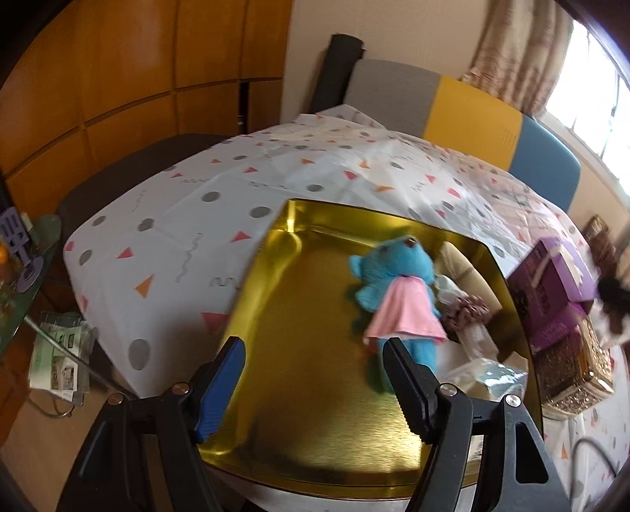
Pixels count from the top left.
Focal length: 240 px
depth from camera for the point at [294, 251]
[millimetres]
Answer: It's about 285 millimetres away.
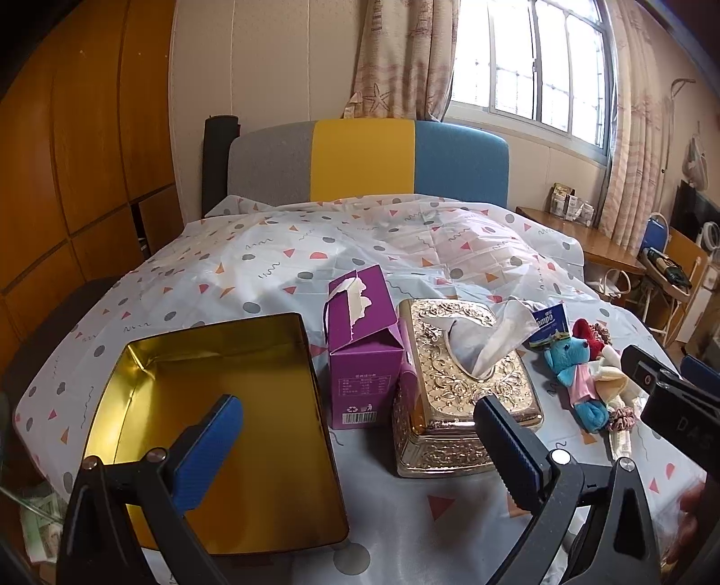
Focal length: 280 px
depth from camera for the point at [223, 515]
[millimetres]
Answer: It's about 182 millimetres away.
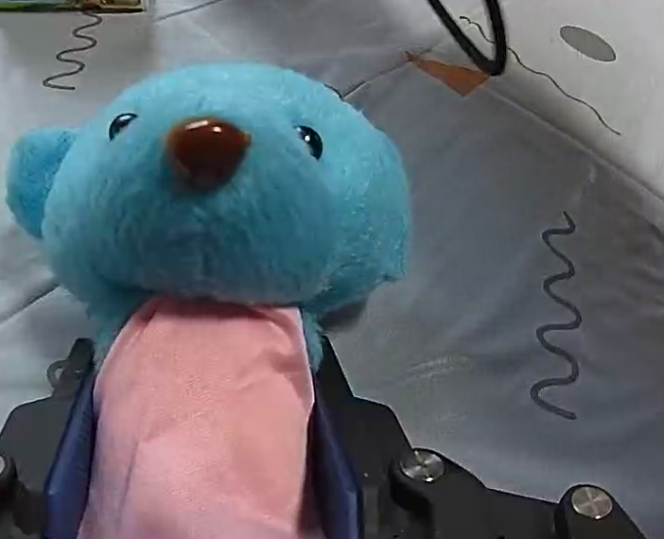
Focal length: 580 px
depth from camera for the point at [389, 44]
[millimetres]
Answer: It's about 219 millimetres away.
